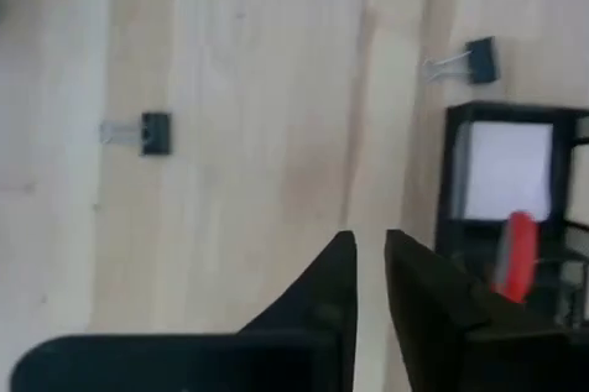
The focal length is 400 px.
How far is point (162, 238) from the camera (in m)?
0.297
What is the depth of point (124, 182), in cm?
29.2
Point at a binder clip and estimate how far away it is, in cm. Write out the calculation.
Position in the image: (478, 71)
Edge pixels: (423, 69), (495, 59)
Size in pixels = sqrt((495 - 423)^2 + (69 - 59)^2) = 73 px
True size ≈ 5.3 cm
Distance = focal length * true size / size in pixels = 400 * 5.3 / 73 = 29.0 cm
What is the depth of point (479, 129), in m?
0.296
